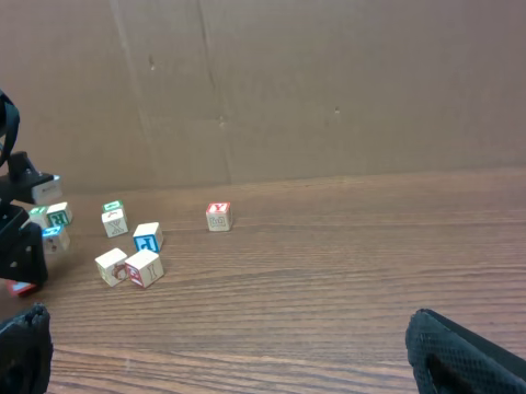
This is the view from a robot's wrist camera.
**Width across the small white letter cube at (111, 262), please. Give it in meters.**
Roughly 0.032m.

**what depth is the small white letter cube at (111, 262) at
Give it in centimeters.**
Roughly 42.5cm.

